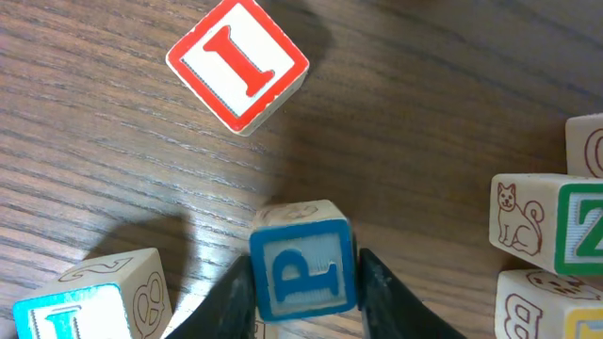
[request] Lateral alignment with the block at (236, 59): which direction should the gripper move?
[reply] Left
[request] Which way in the image, up or down, should the robot move the block at (236, 59) to put it at the cube at (300, 240)?
[reply] Down
